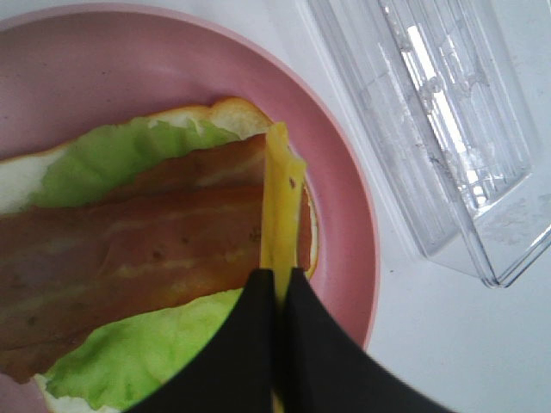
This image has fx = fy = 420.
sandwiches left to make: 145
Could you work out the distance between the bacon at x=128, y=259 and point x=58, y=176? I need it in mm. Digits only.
39
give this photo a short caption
building a sandwich on a plate
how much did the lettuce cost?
can't tell from a photo
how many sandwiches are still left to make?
145 sandwiches
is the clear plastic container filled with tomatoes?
no, it looks empty
